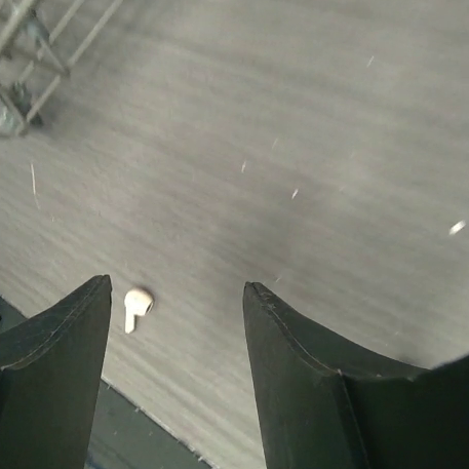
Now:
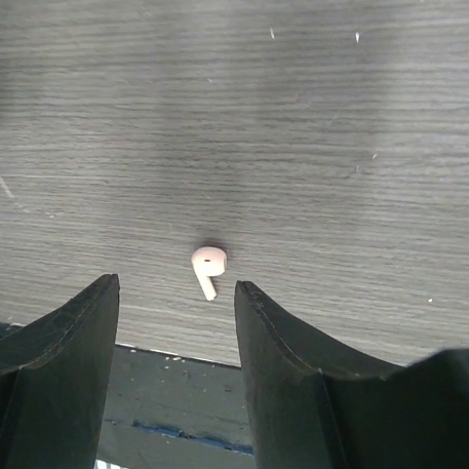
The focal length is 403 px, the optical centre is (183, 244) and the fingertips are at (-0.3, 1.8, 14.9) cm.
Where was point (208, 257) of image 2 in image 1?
[139, 298]
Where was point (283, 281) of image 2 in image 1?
[183, 344]
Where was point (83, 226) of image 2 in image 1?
[70, 236]
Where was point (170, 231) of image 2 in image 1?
[125, 268]
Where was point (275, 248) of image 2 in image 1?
[187, 314]
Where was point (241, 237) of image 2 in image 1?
[169, 295]
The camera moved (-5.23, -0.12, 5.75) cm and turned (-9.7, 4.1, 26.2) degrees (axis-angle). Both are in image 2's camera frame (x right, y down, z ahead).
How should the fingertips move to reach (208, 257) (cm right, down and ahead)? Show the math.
In image 1: (139, 298)
Lens distortion: small
Corrected for the turn = (139, 298) rotated by (9.7, -4.1, -26.2) degrees = (124, 252)
Shift in x = 124 - 208 = -84 px
Pixels from centre = 124 - 183 = -59 px
Depth = (focal length * move right - pixels from centre * move ahead) / shift = (403 * (-5.23) - (-59) * 5.75) / (-84) = (-2107.69 - (-339.25)) / (-84) = -1768.44 / (-84) = 21.1 cm
Right of the camera = (x - centre x) * depth / focal length = (208 - 183) * 21.1 / 403 = 1.3 cm
Down from the camera = (y - centre y) * depth / focal length = (257 - 244) * 21.1 / 403 = 0.7 cm
From the fingertips = (right, down, depth) - fingertips = (1.3, 0.7, 21.1) - (-0.3, 1.8, 14.9) = (1.6, -1.1, 6.2) cm
Would the fingertips close on that exact spot? no
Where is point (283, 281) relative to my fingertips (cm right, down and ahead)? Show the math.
In image 1: (183, 344)
Lens distortion: small
Corrected for the turn = (183, 344) rotated by (9.7, -4.1, -26.2) degrees = (183, 273)
Shift in x = 183 - 283 = -100 px
Pixels from centre = 183 - 183 = 0 px
Depth = (focal length * move right - pixels from centre * move ahead) / shift = (403 * (-5.23) - 0 * 5.75) / (-100) = (-2107.69 - 0) / (-100) = -2107.69 / (-100) = 21.1 cm
Right of the camera = (x - centre x) * depth / focal length = (283 - 183) * 21.1 / 403 = 5.2 cm
Down from the camera = (y - centre y) * depth / focal length = (281 - 244) * 21.1 / 403 = 1.9 cm
From the fingertips = (right, down, depth) - fingertips = (5.2, 1.9, 21.1) - (-0.3, 1.8, 14.9) = (5.5, 0.1, 6.2) cm
Would the fingertips close on that exact spot? no
